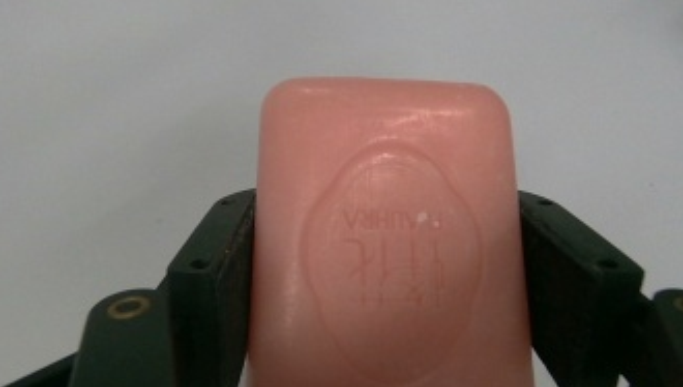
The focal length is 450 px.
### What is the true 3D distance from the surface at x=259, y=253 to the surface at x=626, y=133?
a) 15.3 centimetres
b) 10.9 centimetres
a) 15.3 centimetres

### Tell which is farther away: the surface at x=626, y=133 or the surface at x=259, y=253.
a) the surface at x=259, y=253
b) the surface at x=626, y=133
b) the surface at x=626, y=133

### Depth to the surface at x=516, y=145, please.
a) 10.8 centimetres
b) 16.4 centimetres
b) 16.4 centimetres

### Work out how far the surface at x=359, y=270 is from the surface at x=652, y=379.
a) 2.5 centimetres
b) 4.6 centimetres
b) 4.6 centimetres

